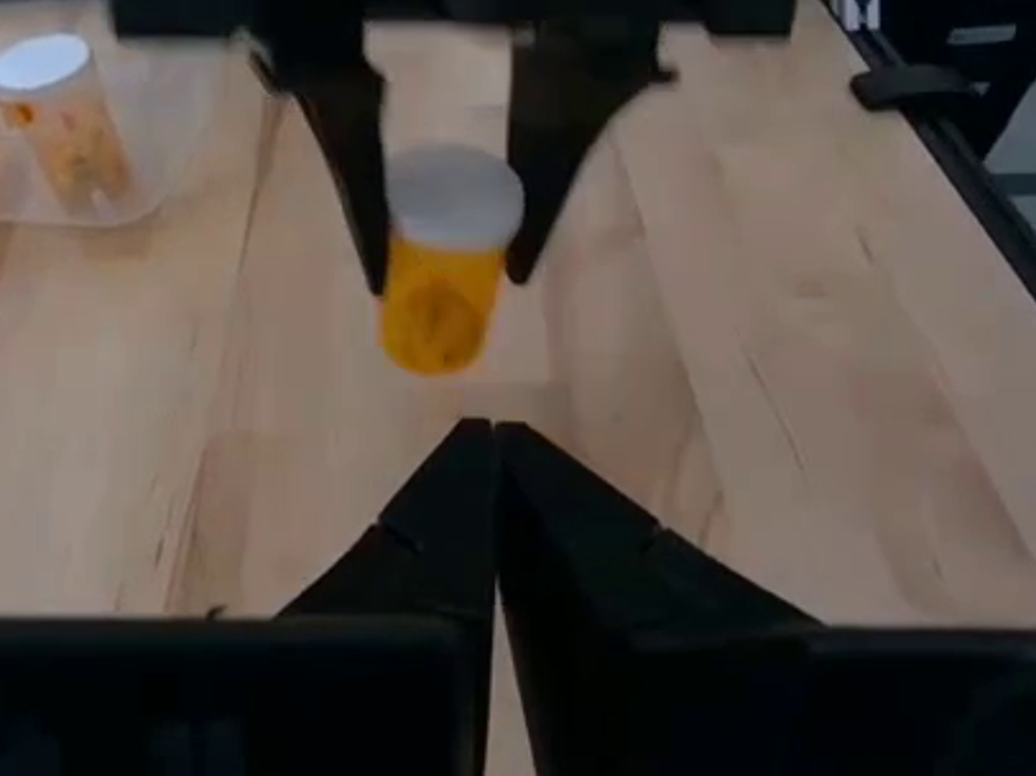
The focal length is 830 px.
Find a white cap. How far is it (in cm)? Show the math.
Position in the image: (455, 187)
Opposite edges: (389, 197), (521, 197)
Apparent size = 521 - 389 = 132 px
Actual size ≈ 4.0 cm
Depth = focal length * actual size / apparent size = 830 * 4.0 / 132 = 25.2 cm
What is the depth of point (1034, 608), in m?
0.262
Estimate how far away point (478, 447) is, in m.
0.095
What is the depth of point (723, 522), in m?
0.287
